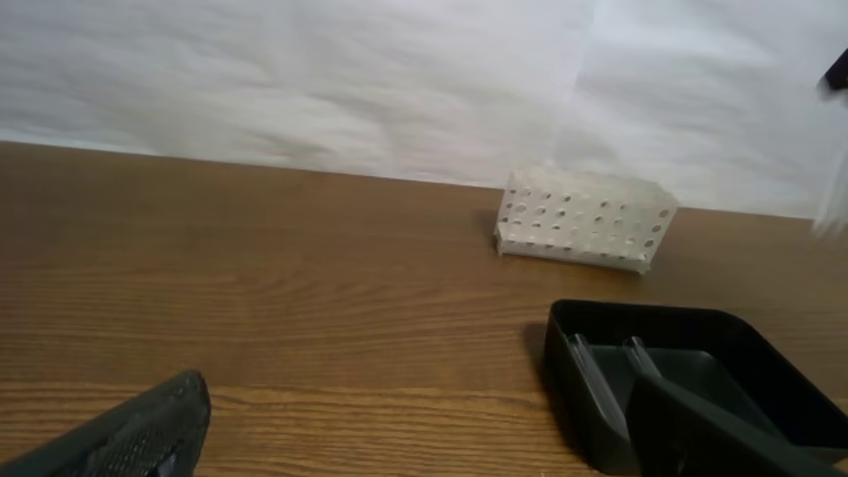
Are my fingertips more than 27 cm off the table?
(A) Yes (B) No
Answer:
(B)
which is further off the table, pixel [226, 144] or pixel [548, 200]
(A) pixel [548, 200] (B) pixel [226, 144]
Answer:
(A)
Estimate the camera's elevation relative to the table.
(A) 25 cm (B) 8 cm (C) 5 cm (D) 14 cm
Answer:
(A)
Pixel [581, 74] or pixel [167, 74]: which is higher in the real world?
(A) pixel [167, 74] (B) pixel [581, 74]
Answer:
(B)
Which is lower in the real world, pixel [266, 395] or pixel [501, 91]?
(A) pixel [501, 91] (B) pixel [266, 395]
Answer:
(B)
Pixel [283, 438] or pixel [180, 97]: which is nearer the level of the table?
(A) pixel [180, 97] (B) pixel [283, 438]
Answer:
(B)
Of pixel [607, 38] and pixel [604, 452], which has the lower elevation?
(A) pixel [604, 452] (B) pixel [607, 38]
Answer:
(A)
